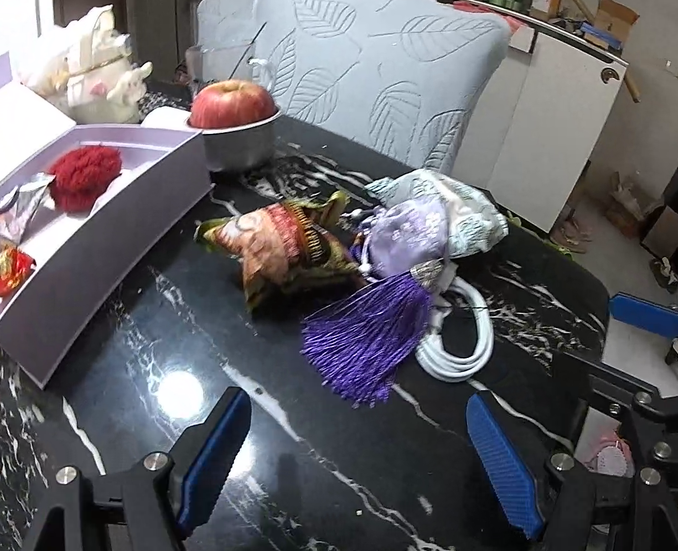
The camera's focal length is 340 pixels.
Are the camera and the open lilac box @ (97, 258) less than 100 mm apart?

No

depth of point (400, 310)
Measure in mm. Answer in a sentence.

The depth is 175 mm.

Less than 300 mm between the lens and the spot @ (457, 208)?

Yes

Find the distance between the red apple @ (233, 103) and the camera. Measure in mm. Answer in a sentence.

That's 249 mm.

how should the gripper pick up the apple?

Close gently around its sides and lift straight up so it doesn't bruise or tip the bowl.

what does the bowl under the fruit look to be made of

silvery metal

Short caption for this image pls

Robot gripper over a cluttered black marbled table

